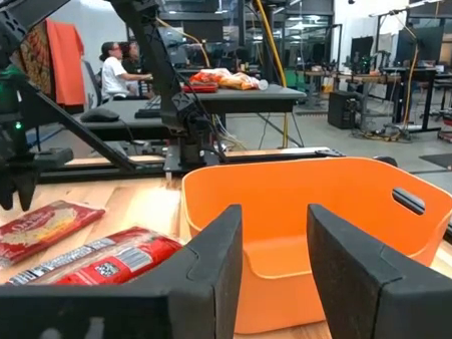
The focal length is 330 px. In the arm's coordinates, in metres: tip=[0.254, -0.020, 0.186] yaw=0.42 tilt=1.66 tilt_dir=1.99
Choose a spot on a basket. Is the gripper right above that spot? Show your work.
Basket: at (280, 204)
Spot straight below the gripper: below the image
Offset right in the image ≈ 0.033 m
Offset up in the image ≈ 0.309 m
Image right, in the arm's axes = (cos(yaw), sin(yaw)) = (cos(0.42), sin(0.42)) = (0.913, 0.408)
Image up, in the arm's axes = (-sin(yaw), cos(yaw)) = (-0.408, 0.913)
Move = offset right * image right + offset up * image up = 0.033 * (0.913, 0.408) + 0.309 * (-0.408, 0.913) = (-0.096, 0.296) m
Target = tip + move = (0.254, -0.020) + (-0.096, 0.296) = (0.158, 0.276) m
Length of the move = sqrt((-0.096)^2 + 0.296^2) = 0.311 m
Lined up (within 0.02 m)? 0.311 >= 0.02, so no
